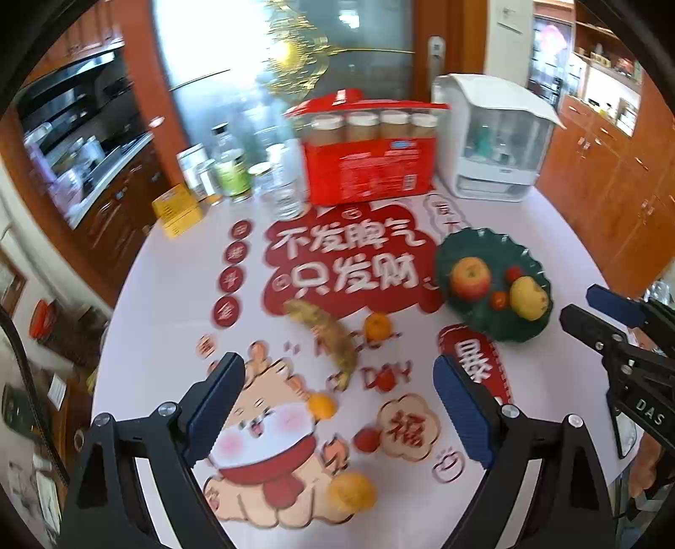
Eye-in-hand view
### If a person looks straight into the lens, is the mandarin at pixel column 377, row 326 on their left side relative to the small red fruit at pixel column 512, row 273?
no

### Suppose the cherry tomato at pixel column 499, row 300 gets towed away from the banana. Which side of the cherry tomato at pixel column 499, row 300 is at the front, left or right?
right

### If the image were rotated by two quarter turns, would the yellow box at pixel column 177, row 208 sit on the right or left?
right

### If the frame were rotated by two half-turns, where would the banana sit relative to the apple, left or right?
left

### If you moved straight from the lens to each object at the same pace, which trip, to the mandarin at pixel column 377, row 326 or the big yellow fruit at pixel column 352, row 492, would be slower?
the mandarin

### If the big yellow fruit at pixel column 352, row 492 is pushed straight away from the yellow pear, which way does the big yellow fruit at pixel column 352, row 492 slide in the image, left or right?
left

